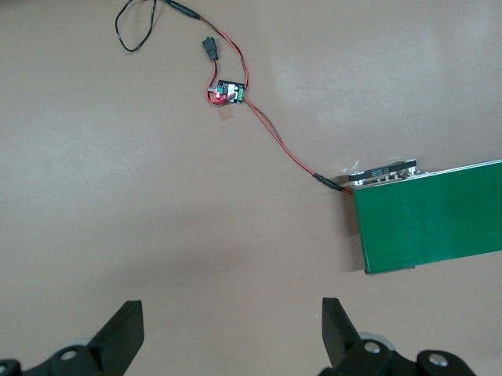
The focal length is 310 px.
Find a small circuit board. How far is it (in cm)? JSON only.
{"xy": [230, 90], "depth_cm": 54.4}
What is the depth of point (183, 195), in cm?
58.8
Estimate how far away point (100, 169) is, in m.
0.589
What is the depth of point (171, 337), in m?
0.631
